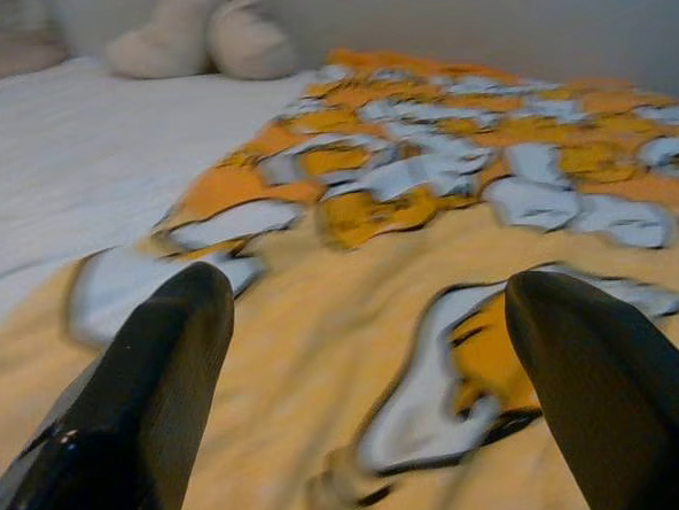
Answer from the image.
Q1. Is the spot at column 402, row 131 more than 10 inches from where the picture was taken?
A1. yep

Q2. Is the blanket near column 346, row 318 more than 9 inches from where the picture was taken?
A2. yep

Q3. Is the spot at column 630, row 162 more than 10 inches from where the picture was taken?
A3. yep

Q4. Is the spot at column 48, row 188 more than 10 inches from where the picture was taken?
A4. yep

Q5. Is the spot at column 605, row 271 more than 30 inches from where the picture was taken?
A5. nope

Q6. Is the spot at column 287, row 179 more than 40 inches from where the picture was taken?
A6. nope

